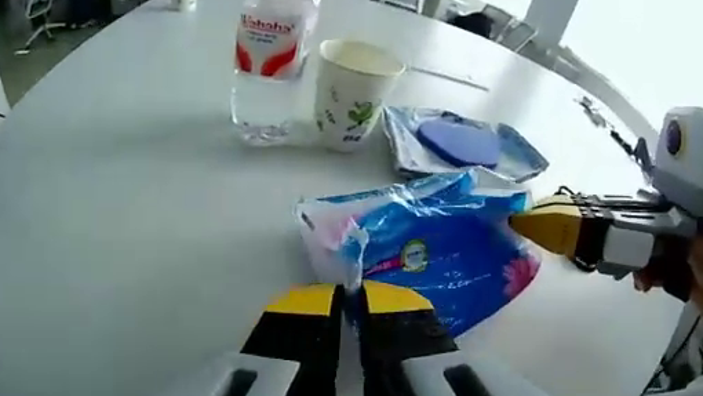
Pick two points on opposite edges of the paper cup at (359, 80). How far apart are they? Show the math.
Actual size ≈ 9.5 cm
Endpoints: (352, 149), (364, 43)
Apparent size = √((364 - 352)² + (149 - 43)²) = 107 px
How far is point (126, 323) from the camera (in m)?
0.106
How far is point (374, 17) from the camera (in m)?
0.703
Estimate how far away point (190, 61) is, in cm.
31.5
